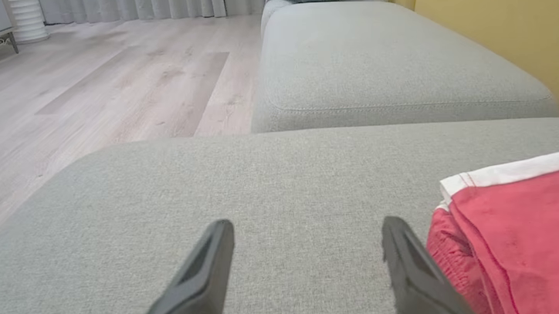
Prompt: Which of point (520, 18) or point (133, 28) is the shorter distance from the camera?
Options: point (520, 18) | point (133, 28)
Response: point (520, 18)

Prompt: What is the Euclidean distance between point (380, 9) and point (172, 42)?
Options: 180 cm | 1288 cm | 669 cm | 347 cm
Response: 180 cm

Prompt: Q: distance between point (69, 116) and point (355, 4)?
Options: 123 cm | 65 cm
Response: 123 cm

